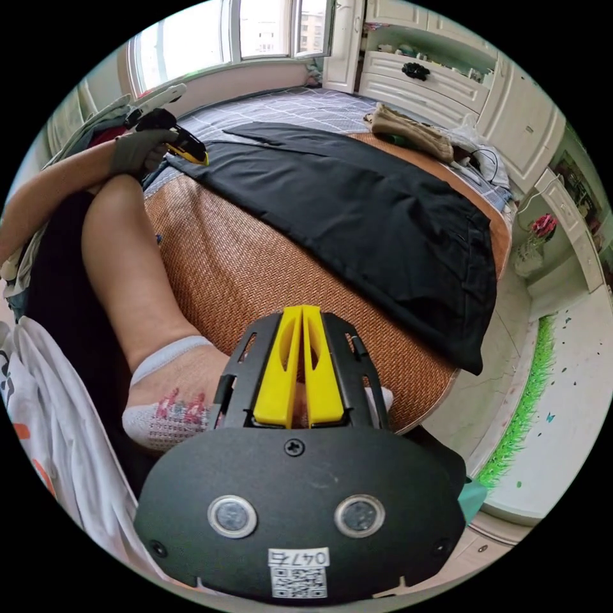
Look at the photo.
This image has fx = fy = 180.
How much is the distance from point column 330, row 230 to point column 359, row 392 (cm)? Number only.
21.8

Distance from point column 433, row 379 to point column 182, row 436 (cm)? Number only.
24.7

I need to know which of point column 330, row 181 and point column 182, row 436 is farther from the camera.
point column 330, row 181

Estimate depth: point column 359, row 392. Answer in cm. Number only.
6.6

